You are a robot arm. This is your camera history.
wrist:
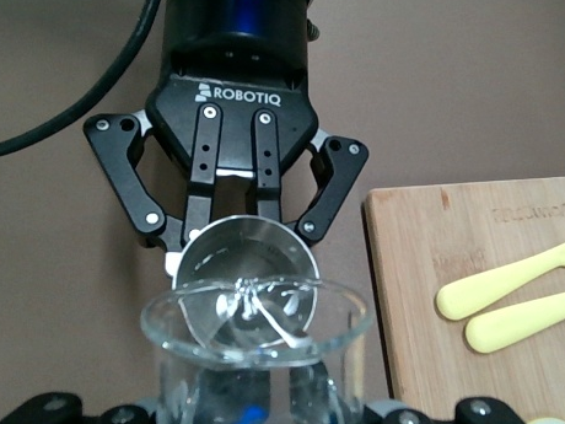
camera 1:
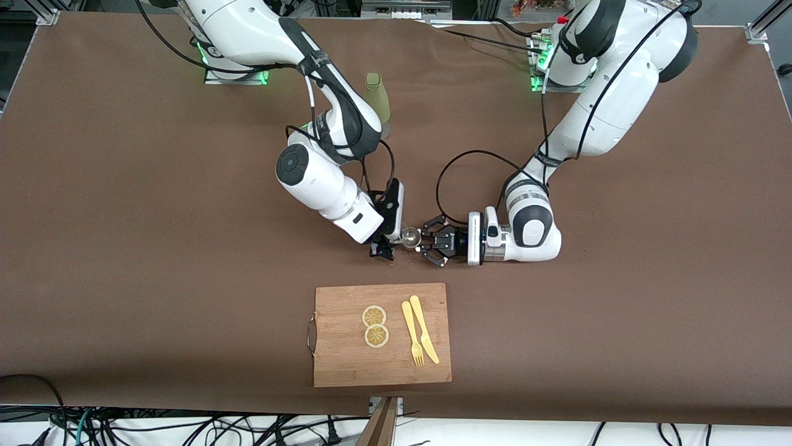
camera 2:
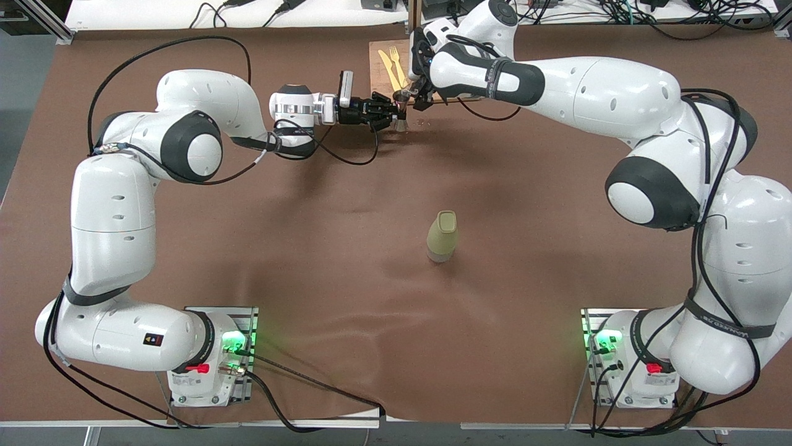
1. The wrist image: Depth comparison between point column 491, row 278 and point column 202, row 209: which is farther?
point column 491, row 278
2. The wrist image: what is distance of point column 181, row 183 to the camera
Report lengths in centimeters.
~32.9 cm
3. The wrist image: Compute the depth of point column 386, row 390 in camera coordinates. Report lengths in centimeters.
~29.0 cm
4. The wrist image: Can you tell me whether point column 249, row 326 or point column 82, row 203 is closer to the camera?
point column 249, row 326
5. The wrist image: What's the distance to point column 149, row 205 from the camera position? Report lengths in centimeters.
~17.2 cm
